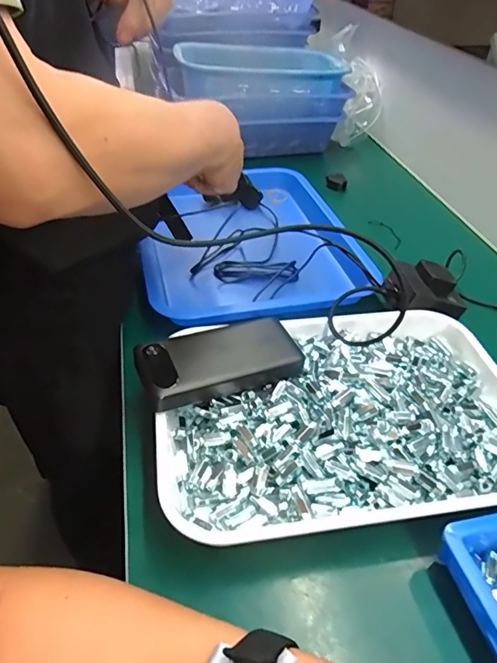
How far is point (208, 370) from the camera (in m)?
0.443
